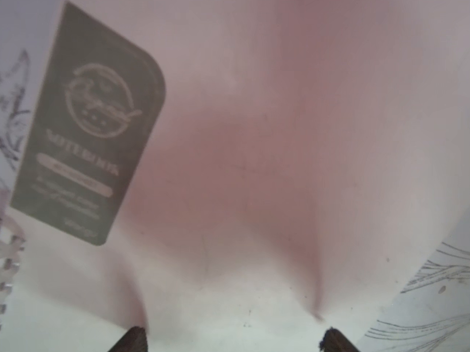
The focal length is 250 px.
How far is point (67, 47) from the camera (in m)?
0.066
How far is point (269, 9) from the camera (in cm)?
6.7
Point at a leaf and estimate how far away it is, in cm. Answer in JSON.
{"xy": [7, 96], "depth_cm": 7.5}
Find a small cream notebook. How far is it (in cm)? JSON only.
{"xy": [348, 110], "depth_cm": 8.0}
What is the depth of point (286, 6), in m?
0.067
